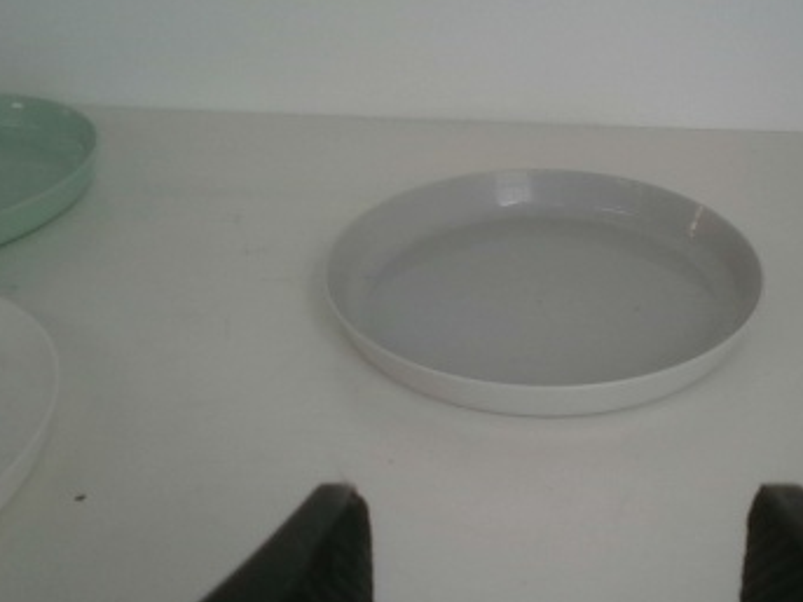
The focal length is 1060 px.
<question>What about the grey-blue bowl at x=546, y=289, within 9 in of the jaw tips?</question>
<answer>no</answer>
